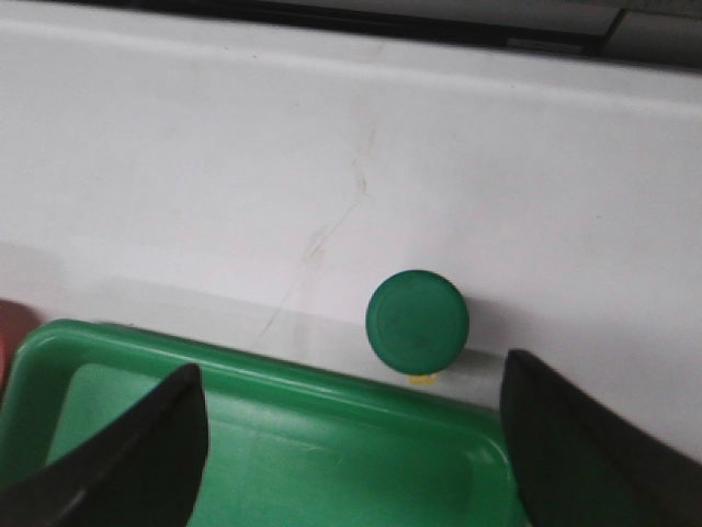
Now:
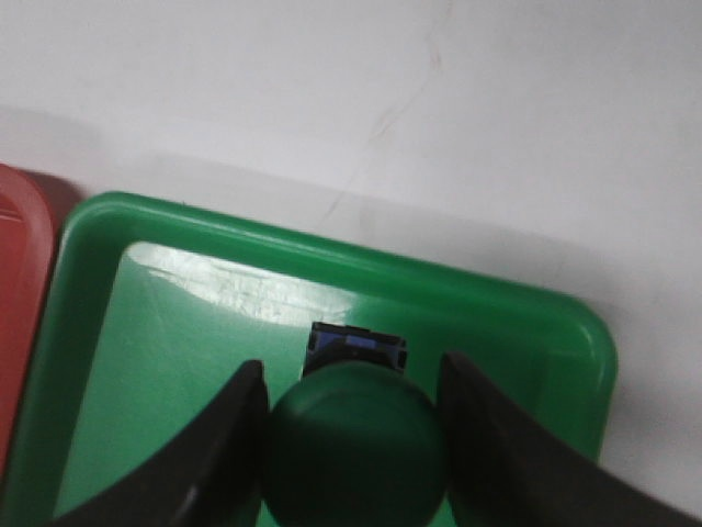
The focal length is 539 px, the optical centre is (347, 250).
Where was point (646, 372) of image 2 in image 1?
hidden
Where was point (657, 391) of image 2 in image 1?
hidden
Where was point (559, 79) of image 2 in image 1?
[474, 198]
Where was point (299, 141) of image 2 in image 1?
[238, 262]
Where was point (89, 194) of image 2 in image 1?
[43, 321]
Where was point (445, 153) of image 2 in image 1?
[372, 269]
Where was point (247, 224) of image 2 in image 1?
[181, 347]
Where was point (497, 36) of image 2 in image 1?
[416, 162]
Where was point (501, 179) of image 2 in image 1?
hidden
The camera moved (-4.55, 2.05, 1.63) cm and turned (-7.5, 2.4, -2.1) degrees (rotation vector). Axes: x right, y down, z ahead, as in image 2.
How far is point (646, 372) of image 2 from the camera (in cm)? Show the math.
Match in image 1: hidden, so can't triangulate
Estimated depth ~ 25.1 cm
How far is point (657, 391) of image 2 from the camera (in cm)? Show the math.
Match in image 1: hidden, so can't triangulate
Estimated depth ~ 25.1 cm
